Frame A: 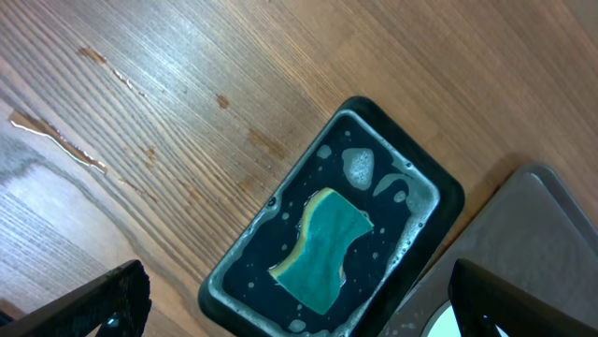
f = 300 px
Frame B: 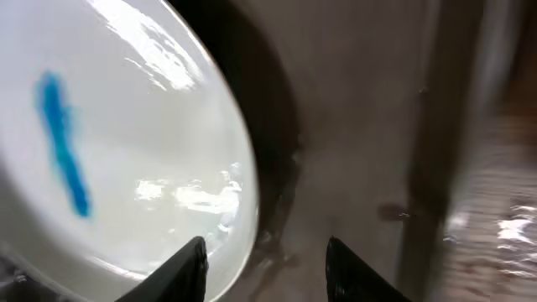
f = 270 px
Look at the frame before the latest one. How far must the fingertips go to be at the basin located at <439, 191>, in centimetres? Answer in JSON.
{"result_cm": 33.0}
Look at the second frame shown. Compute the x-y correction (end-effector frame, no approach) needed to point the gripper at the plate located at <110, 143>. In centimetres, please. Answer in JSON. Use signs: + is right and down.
{"right_cm": -7.5, "down_cm": -2.0}
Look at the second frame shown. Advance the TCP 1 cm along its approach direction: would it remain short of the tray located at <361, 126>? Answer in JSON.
{"result": true}
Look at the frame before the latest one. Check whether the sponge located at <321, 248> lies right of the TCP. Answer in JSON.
{"result": true}
